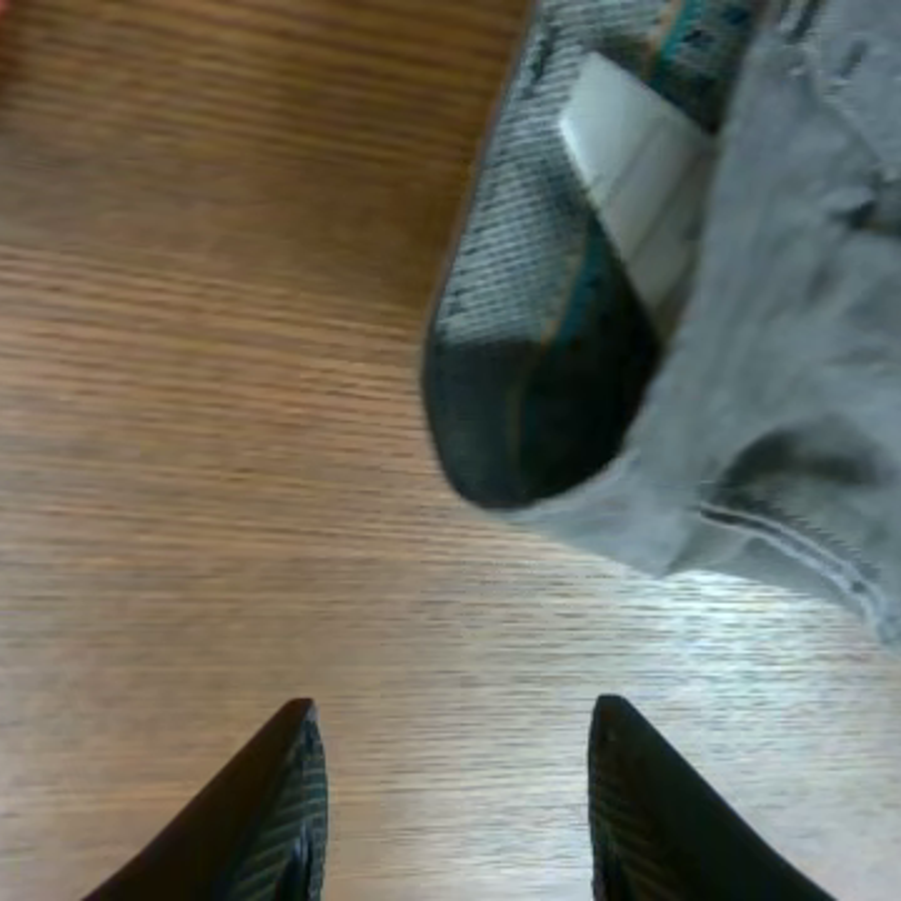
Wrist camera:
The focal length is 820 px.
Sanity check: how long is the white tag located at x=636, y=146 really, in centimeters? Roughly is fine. ~4 cm.
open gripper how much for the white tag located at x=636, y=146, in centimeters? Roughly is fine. ~2 cm.
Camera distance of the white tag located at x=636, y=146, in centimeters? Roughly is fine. ~13 cm.
